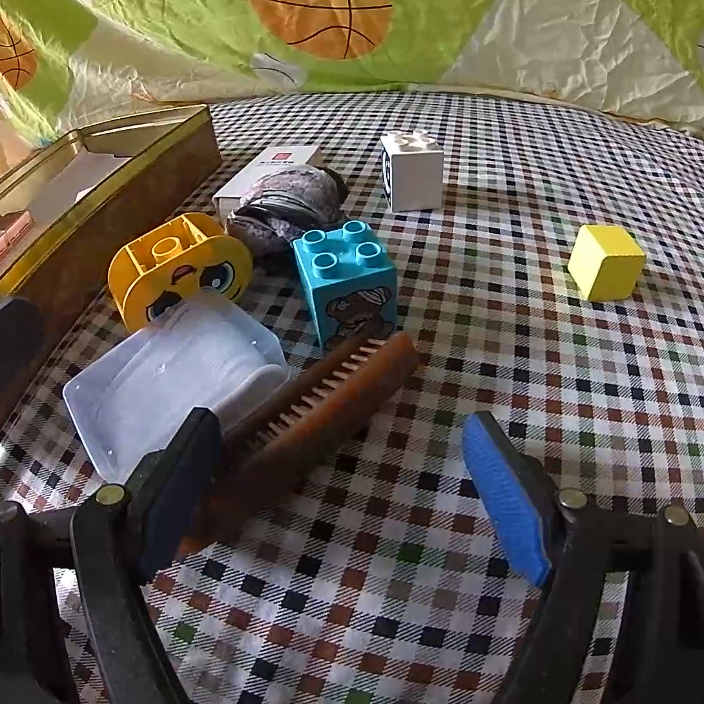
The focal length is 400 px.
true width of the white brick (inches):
1.4
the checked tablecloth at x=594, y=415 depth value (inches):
4.9
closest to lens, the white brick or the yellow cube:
yellow cube
